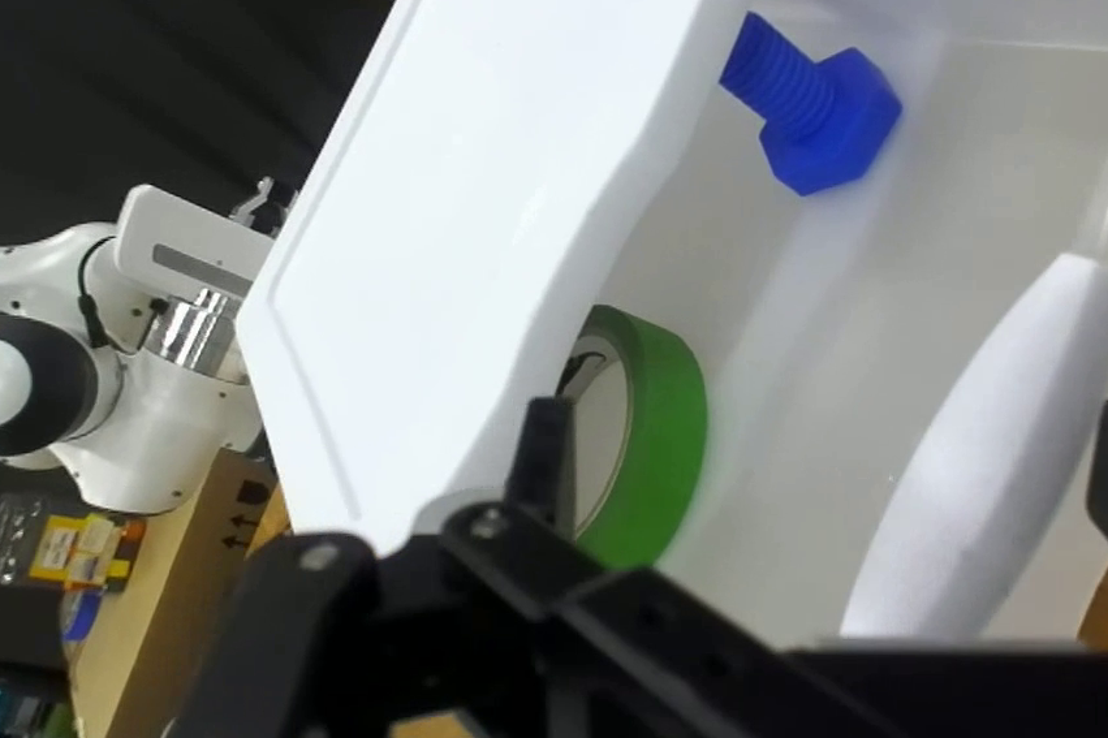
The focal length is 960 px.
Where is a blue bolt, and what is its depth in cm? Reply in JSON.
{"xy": [831, 107], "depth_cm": 30.1}
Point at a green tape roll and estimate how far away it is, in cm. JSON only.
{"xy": [634, 521], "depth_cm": 31.5}
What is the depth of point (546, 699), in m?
0.100
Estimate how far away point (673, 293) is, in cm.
34.5
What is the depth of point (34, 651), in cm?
188.5
